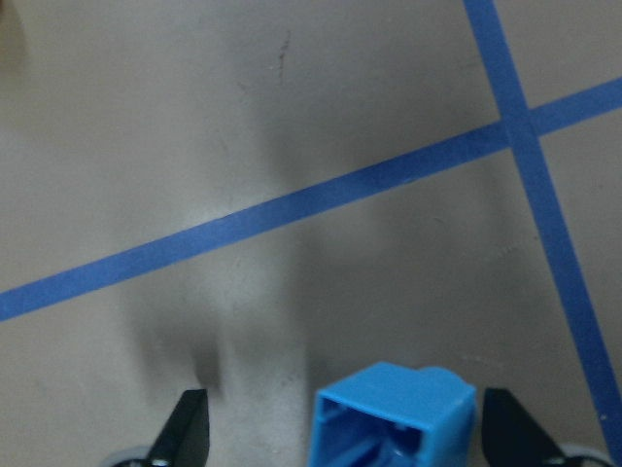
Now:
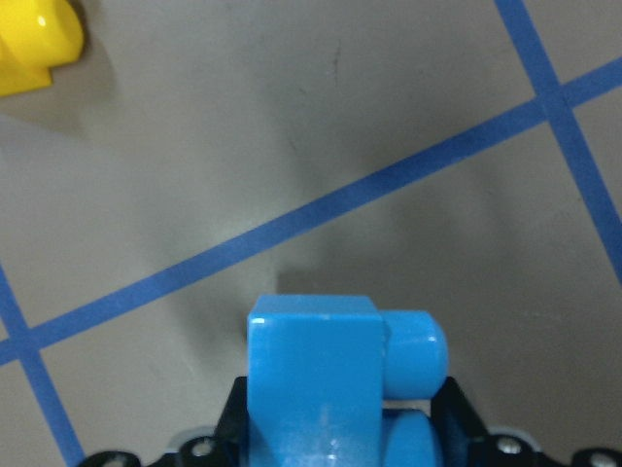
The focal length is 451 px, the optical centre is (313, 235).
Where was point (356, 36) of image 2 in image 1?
[307, 30]
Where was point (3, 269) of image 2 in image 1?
out of view
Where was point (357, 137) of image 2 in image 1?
[299, 144]
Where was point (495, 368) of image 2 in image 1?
hidden
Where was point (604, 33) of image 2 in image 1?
[580, 57]
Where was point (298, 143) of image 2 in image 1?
[232, 144]
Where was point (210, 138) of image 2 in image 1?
[131, 128]
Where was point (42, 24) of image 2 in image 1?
out of view
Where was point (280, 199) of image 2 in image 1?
[206, 206]
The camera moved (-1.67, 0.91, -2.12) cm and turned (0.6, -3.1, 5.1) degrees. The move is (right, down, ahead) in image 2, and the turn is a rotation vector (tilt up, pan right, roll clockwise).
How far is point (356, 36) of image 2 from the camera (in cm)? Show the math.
Match in image 1: (307, 30)
Lens distortion: small
With the camera's turn undone = (307, 30) rotated by (-0.6, 3.1, -5.1) degrees = (313, 36)
Parallax in x = 313 - 356 = -43 px
Pixels from centre = 313 - 313 = 0 px
Depth = (focal length · move right - pixels from centre · move ahead) / parallax = (451 · (-1.67) - 0 · (-2.12)) / (-43) = (-753.17 - 0) / (-43) = -753.17 / (-43) = 17.5 cm
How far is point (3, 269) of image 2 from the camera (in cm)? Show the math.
Match in image 1: out of view, so can't triangulate
Depth ≈ 19.4 cm
